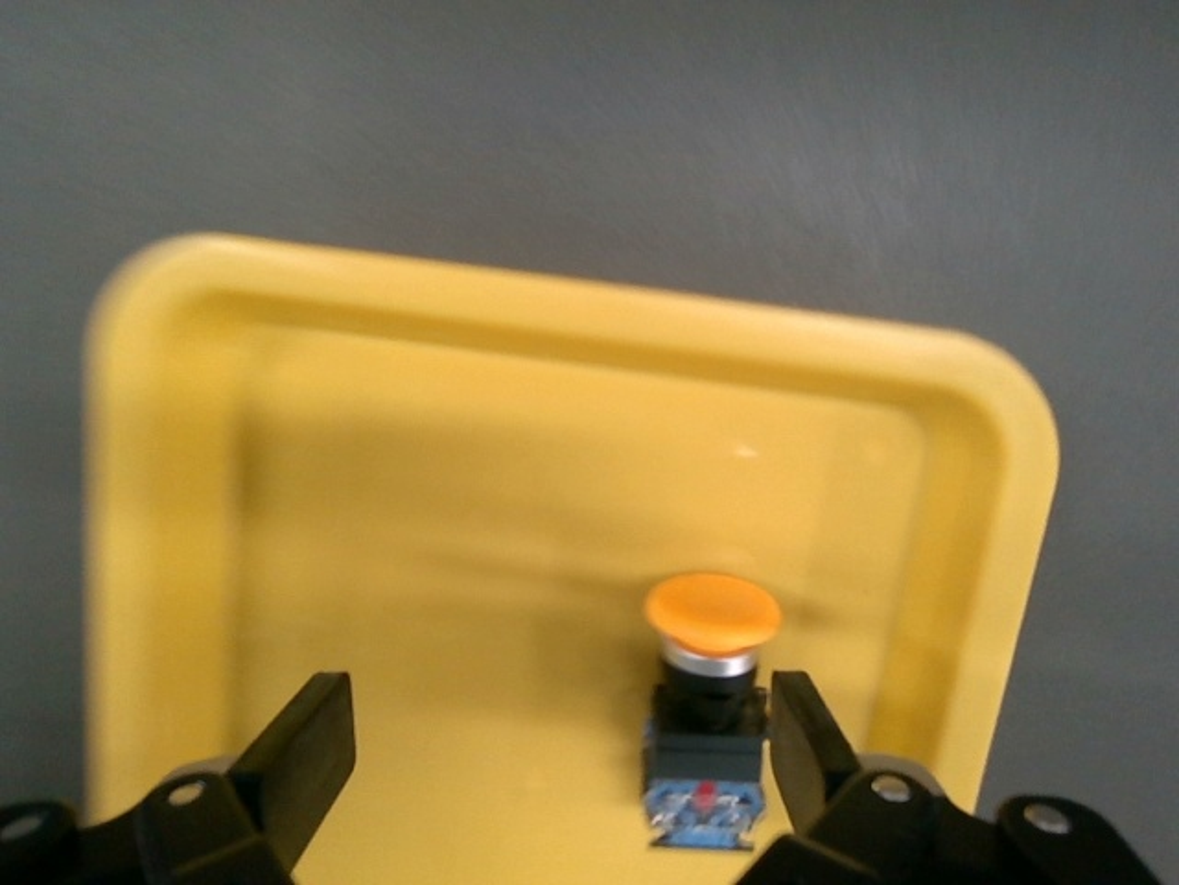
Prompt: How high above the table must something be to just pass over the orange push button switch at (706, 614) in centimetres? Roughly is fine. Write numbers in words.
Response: four centimetres

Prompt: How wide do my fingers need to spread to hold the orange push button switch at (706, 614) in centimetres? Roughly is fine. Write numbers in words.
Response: four centimetres

